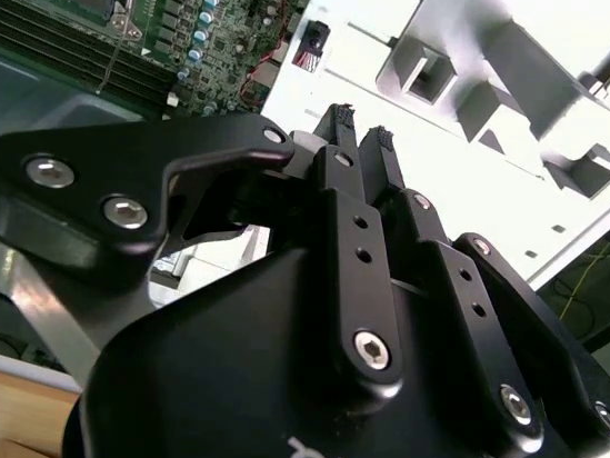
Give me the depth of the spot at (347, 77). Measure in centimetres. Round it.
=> 35 cm
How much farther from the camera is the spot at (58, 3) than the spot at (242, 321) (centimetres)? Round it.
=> 24 cm
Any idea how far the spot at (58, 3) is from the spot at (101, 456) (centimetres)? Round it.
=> 35 cm
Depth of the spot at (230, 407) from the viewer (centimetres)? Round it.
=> 6 cm
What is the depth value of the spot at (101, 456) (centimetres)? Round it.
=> 5 cm
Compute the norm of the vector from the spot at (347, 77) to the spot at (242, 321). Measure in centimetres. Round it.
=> 31 cm
